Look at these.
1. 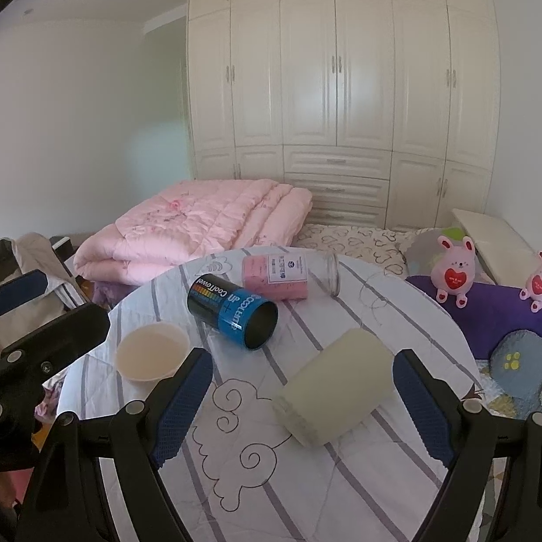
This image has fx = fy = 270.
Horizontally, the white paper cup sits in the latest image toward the left.
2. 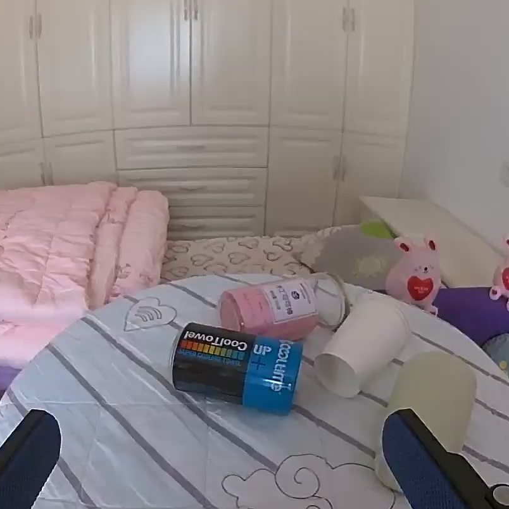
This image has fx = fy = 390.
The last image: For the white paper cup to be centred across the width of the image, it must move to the left.
